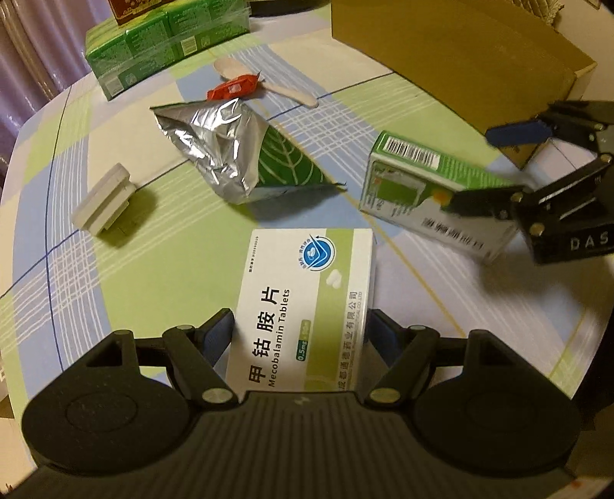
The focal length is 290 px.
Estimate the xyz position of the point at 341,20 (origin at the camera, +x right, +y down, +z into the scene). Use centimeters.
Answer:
(5.6, -32.0, 31.4)

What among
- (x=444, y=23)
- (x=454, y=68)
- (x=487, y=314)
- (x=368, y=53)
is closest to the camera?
(x=487, y=314)

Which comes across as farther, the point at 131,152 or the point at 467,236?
the point at 131,152

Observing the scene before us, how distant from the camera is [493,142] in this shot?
0.179 m

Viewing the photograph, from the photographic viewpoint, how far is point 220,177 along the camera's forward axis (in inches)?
7.98

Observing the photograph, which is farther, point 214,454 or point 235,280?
point 235,280

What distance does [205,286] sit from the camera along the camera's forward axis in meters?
0.197

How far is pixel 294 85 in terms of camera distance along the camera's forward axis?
0.299m

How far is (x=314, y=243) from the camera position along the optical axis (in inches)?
6.31

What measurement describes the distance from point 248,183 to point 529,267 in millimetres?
234

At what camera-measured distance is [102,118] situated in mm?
307

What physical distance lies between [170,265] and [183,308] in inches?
1.46

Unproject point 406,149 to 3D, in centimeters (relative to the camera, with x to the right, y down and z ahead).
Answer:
(6.6, -6.1, 16.7)

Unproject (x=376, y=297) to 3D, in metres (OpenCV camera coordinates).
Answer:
(0.049, 0.035, 0.186)

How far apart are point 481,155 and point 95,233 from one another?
358mm

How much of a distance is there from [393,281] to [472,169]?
94 mm

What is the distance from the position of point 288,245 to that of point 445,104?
263 mm

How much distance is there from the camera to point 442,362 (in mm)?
83

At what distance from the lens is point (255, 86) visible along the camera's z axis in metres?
0.278

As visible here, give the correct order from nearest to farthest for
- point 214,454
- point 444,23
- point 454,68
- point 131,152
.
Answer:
point 214,454 → point 444,23 → point 454,68 → point 131,152

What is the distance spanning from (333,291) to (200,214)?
136 mm

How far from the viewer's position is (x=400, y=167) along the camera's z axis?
164 millimetres
